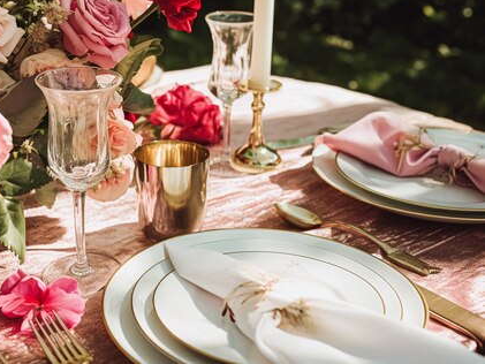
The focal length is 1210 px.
* **the gold candlestick holder at pixel (256, 143) size along longest axis:** 9.9 centimetres
* **the gold metal tumbler at pixel (171, 187) width across:** 6.4 centimetres
* **the crystal wine glass at pixel (78, 157) max extent:** 18.7 centimetres
